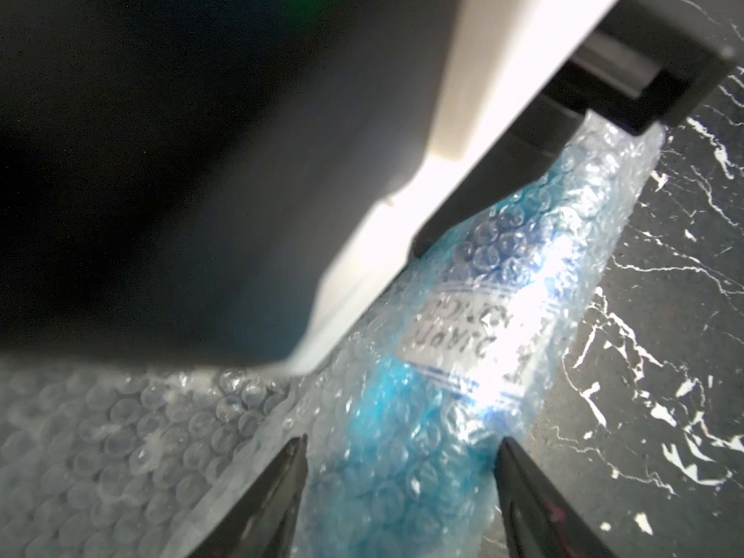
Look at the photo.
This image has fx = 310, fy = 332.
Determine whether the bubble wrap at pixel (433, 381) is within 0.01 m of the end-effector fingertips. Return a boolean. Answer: false
